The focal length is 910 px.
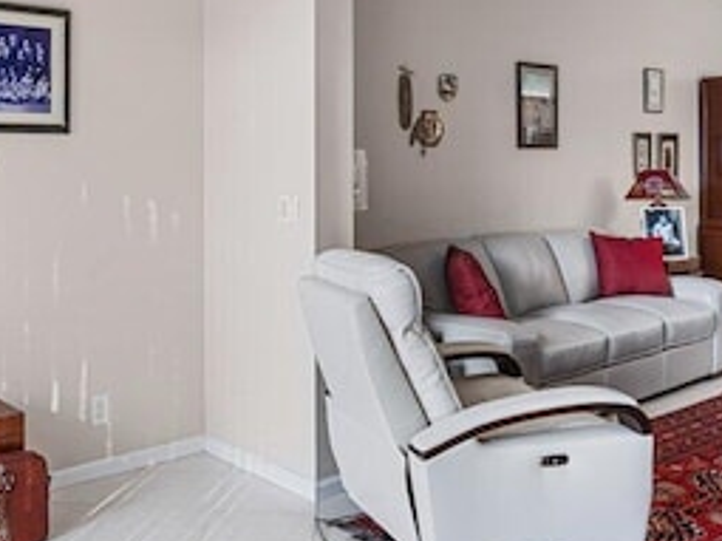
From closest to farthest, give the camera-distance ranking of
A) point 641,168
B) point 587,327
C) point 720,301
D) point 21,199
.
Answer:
point 21,199 < point 587,327 < point 720,301 < point 641,168

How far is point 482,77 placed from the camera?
541cm

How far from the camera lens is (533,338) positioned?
4.39 meters

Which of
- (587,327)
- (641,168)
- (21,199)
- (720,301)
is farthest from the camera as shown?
(641,168)

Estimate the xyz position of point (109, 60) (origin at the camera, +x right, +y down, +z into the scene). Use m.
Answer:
(-1.04, -0.87, 3.60)

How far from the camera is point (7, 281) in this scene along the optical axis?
340 centimetres

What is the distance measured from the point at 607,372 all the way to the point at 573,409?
7.24 ft

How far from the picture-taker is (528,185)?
5.84 m

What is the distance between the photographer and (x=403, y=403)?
9.18ft

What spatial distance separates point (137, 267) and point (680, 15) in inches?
201

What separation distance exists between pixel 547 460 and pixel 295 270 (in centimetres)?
127

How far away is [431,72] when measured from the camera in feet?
16.5

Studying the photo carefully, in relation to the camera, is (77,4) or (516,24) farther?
(516,24)

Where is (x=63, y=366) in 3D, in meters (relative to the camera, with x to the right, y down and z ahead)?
(-1.19, 0.37, 3.60)

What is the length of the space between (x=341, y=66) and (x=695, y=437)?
244 centimetres

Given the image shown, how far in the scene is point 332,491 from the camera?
12.0 feet

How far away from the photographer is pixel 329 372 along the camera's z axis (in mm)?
3056

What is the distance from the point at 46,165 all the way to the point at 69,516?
1.32m

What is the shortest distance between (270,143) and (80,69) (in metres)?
0.83

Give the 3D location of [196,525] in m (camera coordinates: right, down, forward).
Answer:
(-0.60, 0.90, 3.38)

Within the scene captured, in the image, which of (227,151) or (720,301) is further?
(720,301)

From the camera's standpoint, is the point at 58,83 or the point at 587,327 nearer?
the point at 58,83

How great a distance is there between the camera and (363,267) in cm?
288
